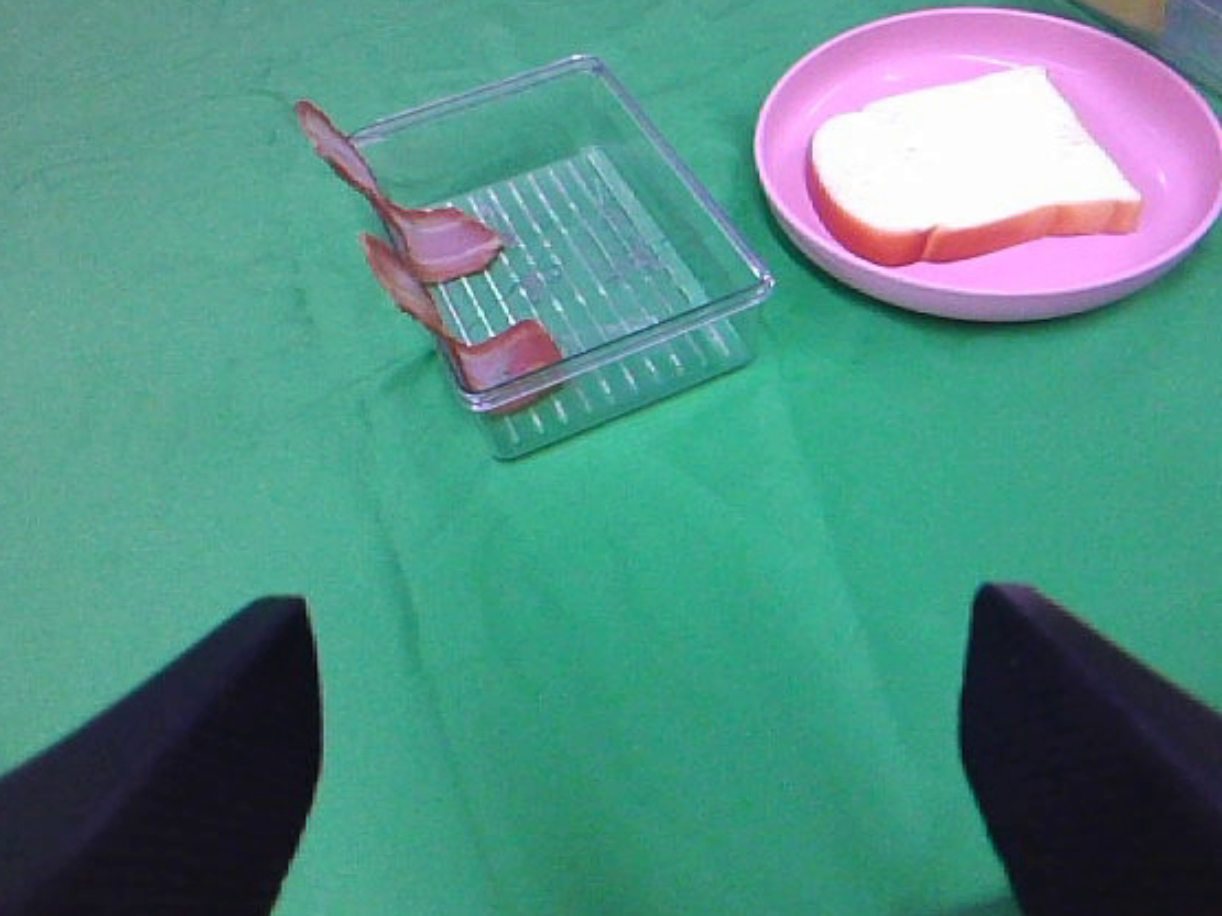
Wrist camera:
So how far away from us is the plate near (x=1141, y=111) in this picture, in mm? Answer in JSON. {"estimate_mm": 530}
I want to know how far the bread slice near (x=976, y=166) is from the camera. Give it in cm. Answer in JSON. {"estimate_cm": 49.8}
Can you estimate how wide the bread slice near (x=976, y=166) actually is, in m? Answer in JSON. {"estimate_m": 0.131}
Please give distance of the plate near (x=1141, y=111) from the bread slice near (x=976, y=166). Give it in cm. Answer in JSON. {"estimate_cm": 10.0}
